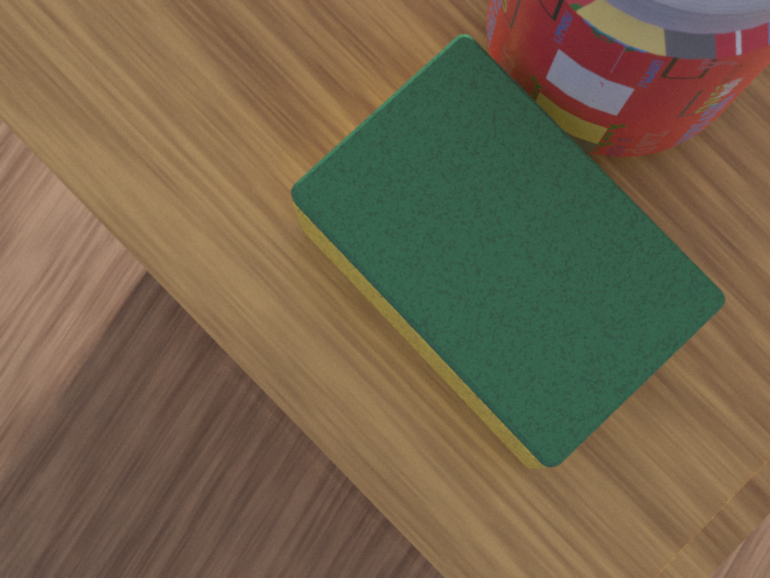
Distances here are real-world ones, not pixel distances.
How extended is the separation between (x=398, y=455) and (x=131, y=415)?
58.6 centimetres

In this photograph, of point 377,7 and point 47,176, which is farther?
point 47,176

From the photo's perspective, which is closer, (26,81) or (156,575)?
(26,81)

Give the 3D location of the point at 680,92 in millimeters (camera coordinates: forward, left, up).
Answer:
(285, -65, 43)

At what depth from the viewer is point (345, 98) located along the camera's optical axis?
0.348m

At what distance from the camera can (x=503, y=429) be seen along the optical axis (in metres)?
0.310

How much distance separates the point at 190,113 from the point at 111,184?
0.093ft

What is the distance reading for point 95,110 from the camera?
347mm

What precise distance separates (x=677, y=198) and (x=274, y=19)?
118mm

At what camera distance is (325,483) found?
0.885 metres

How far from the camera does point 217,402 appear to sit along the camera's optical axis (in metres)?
0.893

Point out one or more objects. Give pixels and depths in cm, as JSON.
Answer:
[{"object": "sponge", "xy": [503, 254], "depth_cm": 30.3}]

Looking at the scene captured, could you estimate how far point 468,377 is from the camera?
0.980 ft

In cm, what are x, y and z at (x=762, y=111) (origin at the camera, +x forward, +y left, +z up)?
(34.9, -10.2, 4.8)

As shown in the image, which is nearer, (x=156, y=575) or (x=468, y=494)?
(x=468, y=494)

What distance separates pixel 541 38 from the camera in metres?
0.290

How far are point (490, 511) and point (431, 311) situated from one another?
0.063m

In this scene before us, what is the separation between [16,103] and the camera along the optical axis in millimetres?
347
